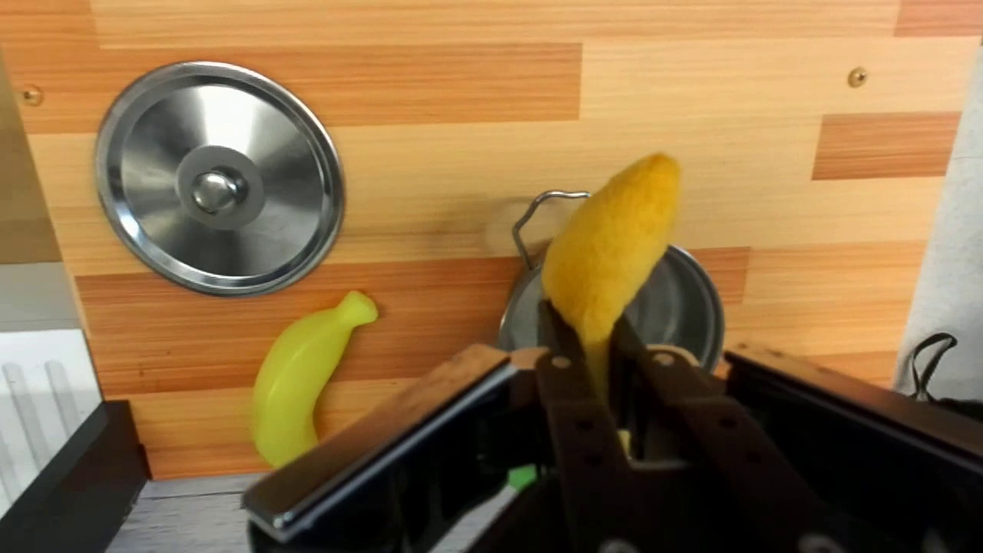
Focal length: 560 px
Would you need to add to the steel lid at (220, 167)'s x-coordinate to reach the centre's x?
yes
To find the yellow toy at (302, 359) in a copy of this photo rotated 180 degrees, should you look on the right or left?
right
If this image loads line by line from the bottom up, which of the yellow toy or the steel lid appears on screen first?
the yellow toy
